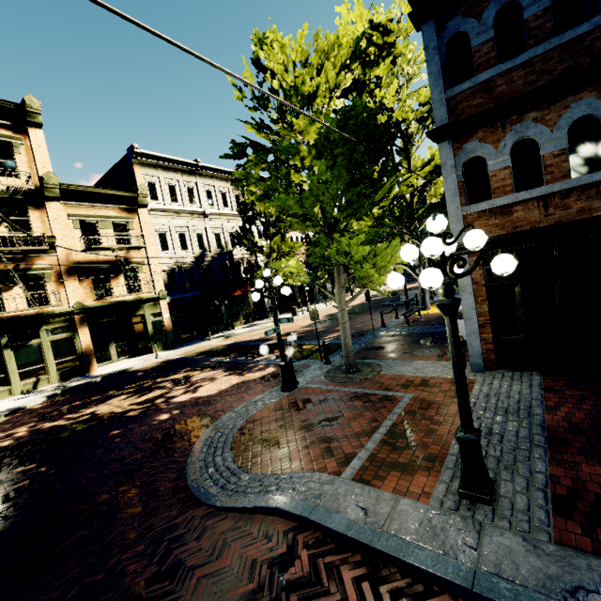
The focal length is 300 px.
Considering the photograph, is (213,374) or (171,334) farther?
(171,334)

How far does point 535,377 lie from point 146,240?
22.0m

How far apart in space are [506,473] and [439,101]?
7914 millimetres

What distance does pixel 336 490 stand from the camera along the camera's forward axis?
452cm

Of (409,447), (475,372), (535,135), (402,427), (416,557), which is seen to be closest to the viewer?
(416,557)

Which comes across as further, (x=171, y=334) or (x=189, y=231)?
(x=189, y=231)

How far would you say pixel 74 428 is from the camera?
959 centimetres

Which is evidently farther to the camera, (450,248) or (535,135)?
(535,135)

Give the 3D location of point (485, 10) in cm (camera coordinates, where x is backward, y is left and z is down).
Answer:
(-665, -408, -641)

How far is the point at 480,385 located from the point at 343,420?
3377mm

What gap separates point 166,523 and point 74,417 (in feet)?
27.8

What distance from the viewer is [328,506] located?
4242 mm

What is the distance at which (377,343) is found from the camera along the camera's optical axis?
12688 millimetres

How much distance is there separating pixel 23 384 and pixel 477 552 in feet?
66.2

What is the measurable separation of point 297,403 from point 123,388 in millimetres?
9611

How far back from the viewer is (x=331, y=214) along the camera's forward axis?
8.57 m

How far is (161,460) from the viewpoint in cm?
667

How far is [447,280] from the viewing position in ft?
12.1

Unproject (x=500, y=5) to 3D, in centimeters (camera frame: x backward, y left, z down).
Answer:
(-645, -431, -634)

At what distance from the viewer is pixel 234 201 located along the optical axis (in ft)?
93.2

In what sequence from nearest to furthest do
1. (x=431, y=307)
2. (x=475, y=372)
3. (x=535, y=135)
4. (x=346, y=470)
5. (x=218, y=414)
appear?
1. (x=346, y=470)
2. (x=535, y=135)
3. (x=475, y=372)
4. (x=218, y=414)
5. (x=431, y=307)

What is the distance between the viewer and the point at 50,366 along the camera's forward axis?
53.1 ft

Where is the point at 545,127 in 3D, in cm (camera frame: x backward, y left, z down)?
(-636, -518, -367)
